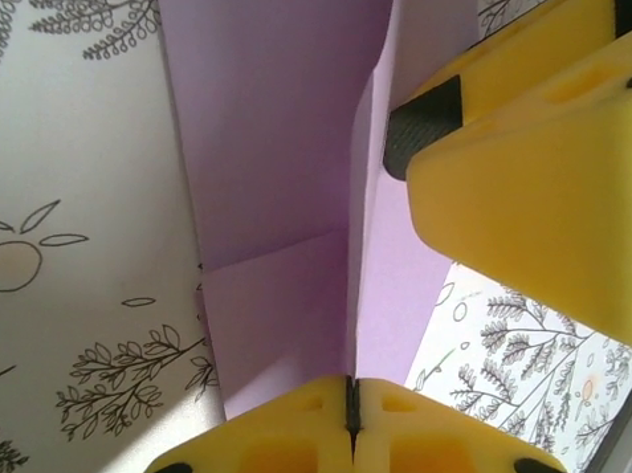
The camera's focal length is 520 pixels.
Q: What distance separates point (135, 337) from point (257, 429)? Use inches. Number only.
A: 1.4
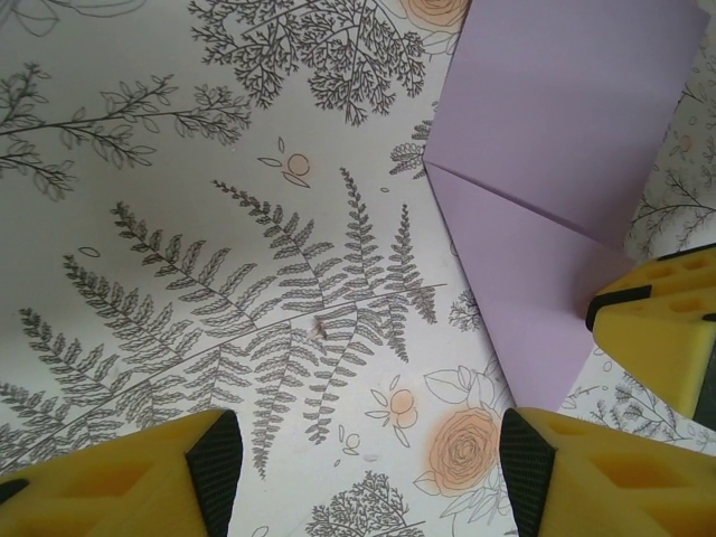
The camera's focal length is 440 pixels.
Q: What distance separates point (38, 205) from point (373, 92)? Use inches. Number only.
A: 4.3
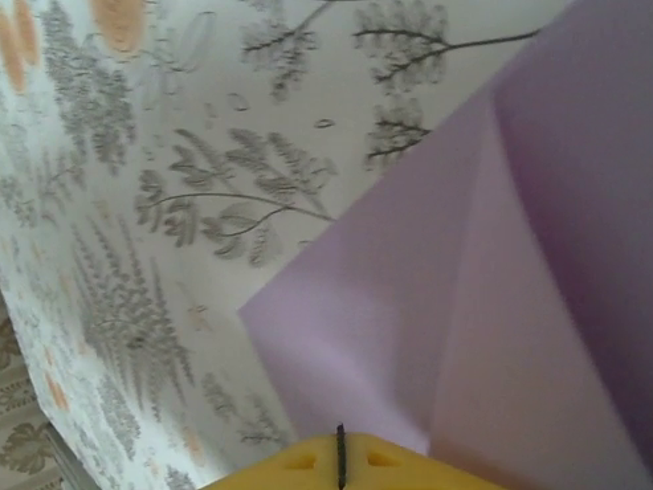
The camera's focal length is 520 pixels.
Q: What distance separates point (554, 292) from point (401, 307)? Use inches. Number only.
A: 1.2
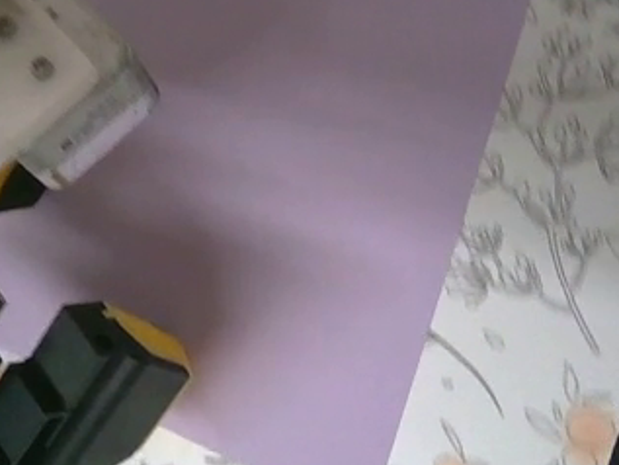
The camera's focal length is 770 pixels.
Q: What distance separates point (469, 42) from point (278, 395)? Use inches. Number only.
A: 5.4
